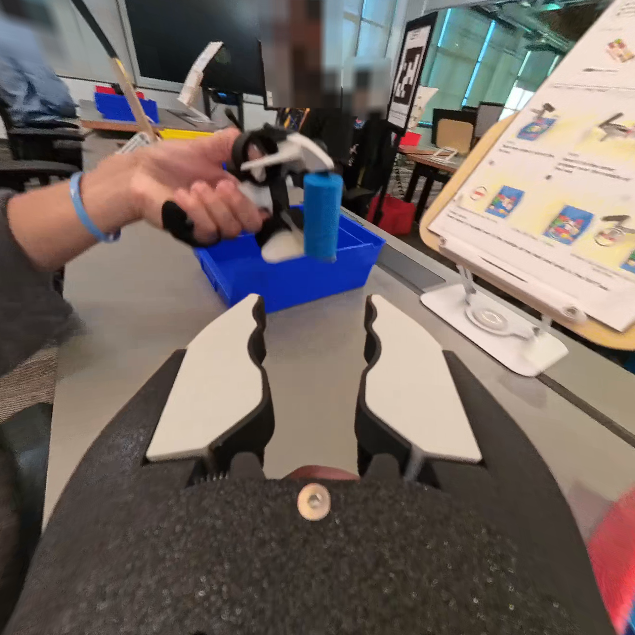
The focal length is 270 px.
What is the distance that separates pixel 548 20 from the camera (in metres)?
4.453

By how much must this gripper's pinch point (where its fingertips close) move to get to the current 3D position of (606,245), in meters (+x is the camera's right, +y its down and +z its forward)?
(0.344, -0.076, 0.173)

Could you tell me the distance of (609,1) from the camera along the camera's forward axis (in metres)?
3.348

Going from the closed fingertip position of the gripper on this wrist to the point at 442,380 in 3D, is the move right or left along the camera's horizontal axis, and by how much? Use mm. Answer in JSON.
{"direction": "right", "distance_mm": 38}

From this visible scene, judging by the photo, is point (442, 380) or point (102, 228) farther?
point (102, 228)

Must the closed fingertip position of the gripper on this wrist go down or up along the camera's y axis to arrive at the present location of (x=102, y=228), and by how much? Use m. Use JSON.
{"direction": "up", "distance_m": 0.078}

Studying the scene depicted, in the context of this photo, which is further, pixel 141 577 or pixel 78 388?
pixel 78 388

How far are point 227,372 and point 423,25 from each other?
4.198ft

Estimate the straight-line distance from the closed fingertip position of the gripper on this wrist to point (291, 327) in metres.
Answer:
0.289

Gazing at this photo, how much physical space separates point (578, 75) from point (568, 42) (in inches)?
300.65

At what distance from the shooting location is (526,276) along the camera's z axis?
1.181 ft

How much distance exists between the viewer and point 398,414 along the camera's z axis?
7.0 cm

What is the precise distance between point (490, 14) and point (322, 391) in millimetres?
7658

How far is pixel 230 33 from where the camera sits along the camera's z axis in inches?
111.24

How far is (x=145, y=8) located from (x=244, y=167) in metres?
3.949

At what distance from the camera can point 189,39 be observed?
273.4 centimetres

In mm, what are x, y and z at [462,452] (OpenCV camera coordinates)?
(33, 31, 61)

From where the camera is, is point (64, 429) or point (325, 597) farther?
point (64, 429)

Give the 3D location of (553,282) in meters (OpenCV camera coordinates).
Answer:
(0.302, -0.044, 0.341)

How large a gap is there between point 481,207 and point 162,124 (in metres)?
1.982

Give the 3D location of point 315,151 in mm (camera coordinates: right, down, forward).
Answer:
(-1, -125, 201)

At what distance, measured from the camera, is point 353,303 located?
502 mm

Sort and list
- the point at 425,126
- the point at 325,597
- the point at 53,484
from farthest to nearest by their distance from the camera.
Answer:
the point at 425,126 → the point at 53,484 → the point at 325,597

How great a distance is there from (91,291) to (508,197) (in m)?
0.662

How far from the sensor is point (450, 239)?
0.436 m

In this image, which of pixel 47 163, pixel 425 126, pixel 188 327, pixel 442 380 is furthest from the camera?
pixel 425 126

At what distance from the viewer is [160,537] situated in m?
0.045
